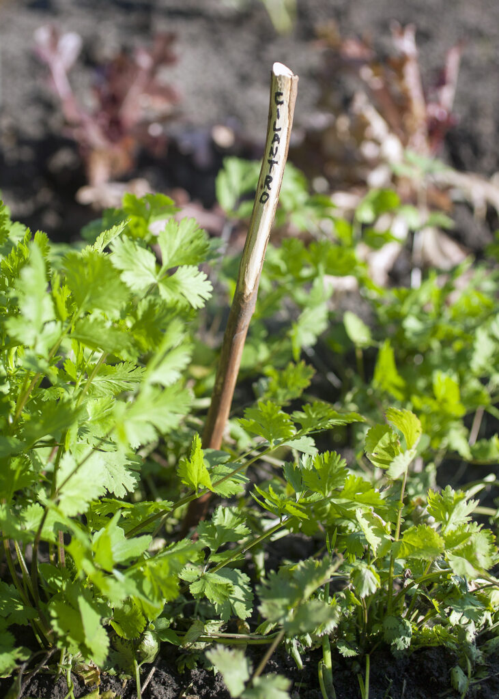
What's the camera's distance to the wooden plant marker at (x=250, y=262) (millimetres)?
Estimated at 341 mm.

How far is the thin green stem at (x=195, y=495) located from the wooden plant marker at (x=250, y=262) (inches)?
That's roughly 4.0 in.

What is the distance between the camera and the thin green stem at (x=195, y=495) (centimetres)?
Approximately 32.9 cm.

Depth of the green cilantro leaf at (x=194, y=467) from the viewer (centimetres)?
32.8 cm or so.

